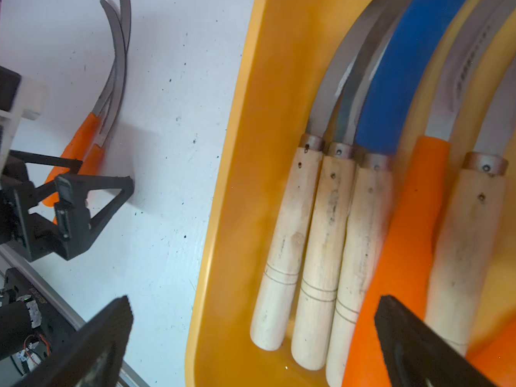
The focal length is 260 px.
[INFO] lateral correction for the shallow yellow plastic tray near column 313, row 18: right
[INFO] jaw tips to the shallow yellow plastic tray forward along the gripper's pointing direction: 13.2 cm
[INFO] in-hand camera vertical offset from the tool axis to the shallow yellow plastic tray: 9.2 cm up
